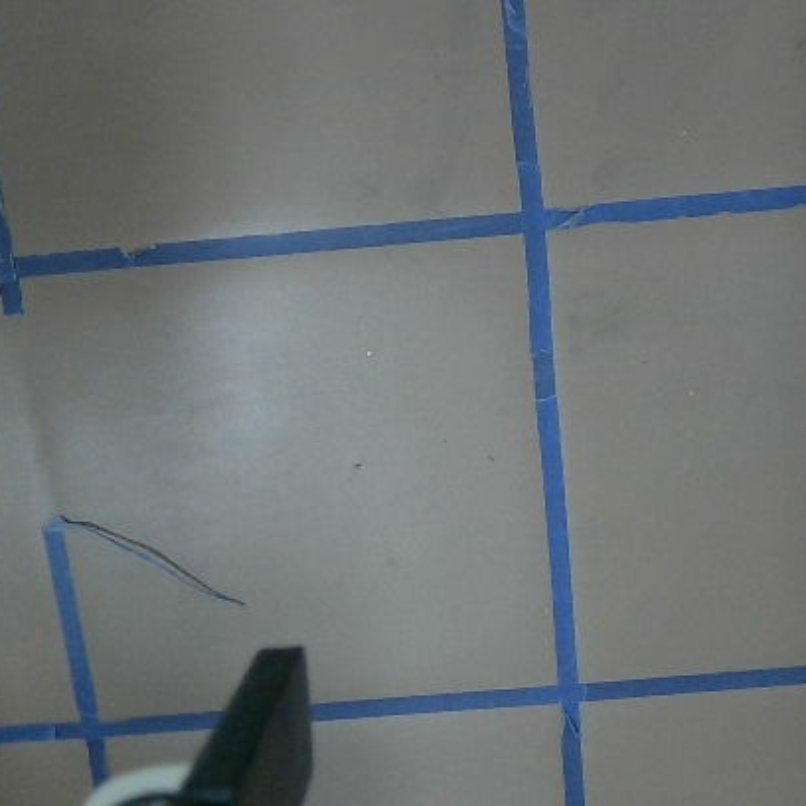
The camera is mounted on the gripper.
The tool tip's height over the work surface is 28cm.
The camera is 42cm above the work surface.
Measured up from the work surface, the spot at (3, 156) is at 0cm.
